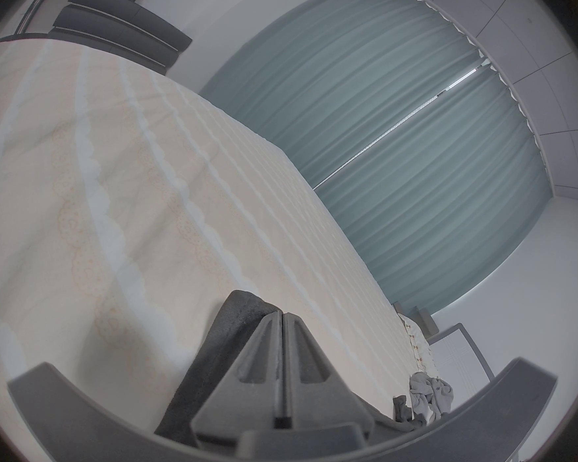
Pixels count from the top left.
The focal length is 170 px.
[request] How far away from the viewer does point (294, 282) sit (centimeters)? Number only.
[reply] 20.5
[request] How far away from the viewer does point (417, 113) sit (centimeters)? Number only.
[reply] 104.2
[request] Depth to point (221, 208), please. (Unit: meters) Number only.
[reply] 0.175
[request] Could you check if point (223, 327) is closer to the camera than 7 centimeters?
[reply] No.
